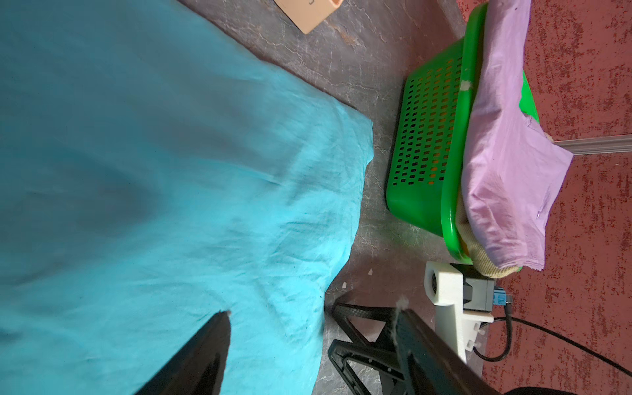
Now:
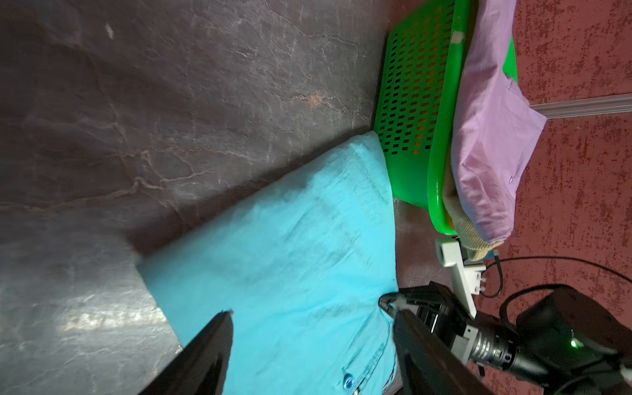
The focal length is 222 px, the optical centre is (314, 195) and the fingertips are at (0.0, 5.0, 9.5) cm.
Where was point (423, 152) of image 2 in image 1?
[437, 183]
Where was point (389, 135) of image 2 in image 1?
[406, 167]
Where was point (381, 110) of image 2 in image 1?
[399, 145]
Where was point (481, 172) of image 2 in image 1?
[494, 203]
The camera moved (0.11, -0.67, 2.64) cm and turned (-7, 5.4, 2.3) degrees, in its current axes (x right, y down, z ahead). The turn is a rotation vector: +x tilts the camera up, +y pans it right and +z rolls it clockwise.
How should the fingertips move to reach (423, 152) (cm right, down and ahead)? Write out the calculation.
In image 1: (437, 183)
Lens distortion: small
With the camera's turn undone = (437, 183) rotated by (7, -5.4, -2.3) degrees = (411, 152)
Disparity in x = 411 − 423 = -12 px
Pixels from centre = 411 − 314 = 97 px
Depth = (focal length × move right − pixels from centre × move ahead) ÷ disparity = (222 × 0.11 − 97 × 2.64) ÷ (-12) = (24.42 − 256.08) ÷ (-12) = -231.66 ÷ (-12) = 19.3 cm
Right of the camera ≈ 9.5 cm
Down from the camera ≈ -3.5 cm
From the fingertips = (right, down, depth) − fingertips = (9.5, -3.5, 19.3) − (0.0, 5.0, 9.5) = (9.5, -8.5, 9.8) cm
Would the fingertips close on that exact spot? no
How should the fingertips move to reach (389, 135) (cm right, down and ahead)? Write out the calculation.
In image 1: (406, 167)
Lens distortion: small
With the camera's turn undone = (406, 167) rotated by (7, -5.4, -2.3) degrees = (382, 137)
Disparity in x = 382 − 389 = -7 px, too small to triangulate
Depth by eye ≈ 24.1 cm
Right of the camera ≈ 8.3 cm
Down from the camera ≈ -6.2 cm
From the fingertips = (right, down, depth) − fingertips = (8.3, -6.2, 24.1) − (0.0, 5.0, 9.5) = (8.3, -11.2, 14.6) cm
Would the fingertips close on that exact spot? no
